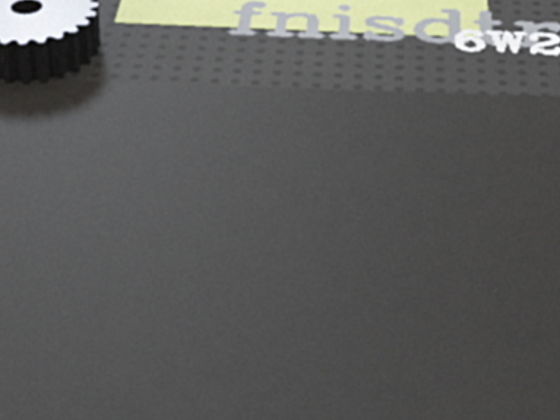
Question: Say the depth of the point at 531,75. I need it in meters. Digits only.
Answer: 0.656

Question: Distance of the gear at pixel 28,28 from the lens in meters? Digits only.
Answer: 0.643

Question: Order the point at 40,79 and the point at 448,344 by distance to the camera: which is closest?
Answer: point at 448,344

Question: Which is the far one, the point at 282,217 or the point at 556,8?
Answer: point at 556,8

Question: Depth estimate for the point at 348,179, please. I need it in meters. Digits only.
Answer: 0.596

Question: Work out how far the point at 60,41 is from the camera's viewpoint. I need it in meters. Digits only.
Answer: 0.639

